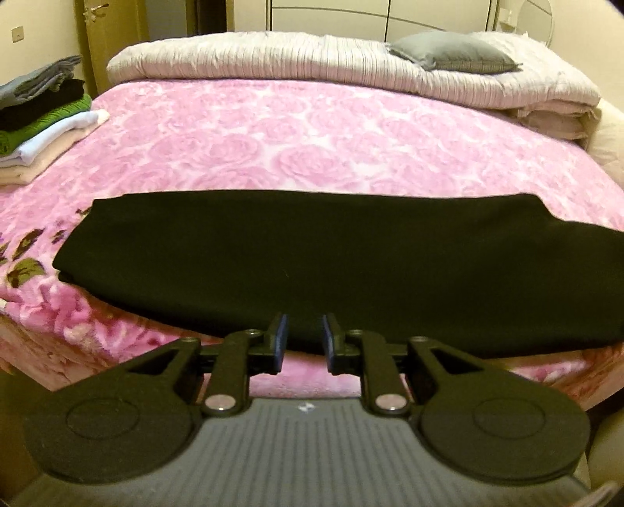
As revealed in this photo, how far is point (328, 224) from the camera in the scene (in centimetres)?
30.4

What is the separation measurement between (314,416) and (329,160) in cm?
41.6

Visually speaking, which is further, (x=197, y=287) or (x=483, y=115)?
(x=483, y=115)

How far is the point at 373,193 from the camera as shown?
14.72 inches

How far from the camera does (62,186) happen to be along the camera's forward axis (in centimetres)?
36.0

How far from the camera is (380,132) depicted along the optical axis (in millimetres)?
532

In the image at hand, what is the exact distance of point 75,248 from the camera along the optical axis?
0.249 meters

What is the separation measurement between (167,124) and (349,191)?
1.451ft

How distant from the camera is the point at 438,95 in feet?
2.322

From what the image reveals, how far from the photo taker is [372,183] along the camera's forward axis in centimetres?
39.2

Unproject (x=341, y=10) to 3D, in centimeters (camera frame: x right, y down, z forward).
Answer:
(22.4, -170.4, 153.1)

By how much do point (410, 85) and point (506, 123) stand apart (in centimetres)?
33.4

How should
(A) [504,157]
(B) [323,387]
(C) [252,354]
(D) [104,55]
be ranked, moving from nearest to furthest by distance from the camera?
1. (C) [252,354]
2. (B) [323,387]
3. (A) [504,157]
4. (D) [104,55]

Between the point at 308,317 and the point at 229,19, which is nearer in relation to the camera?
the point at 308,317

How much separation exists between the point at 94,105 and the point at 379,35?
190.2 centimetres

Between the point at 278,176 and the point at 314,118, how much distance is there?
0.807 feet

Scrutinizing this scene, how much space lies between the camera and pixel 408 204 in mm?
335

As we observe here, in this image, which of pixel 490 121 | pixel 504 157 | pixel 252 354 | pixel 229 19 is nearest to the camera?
pixel 252 354

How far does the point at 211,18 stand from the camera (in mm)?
2314

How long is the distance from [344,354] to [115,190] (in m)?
0.417

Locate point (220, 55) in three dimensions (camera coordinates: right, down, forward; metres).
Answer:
(-0.276, -0.606, 0.727)

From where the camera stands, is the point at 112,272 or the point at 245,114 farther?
the point at 245,114

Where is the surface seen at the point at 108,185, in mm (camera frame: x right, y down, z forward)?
(-308, -101, 364)
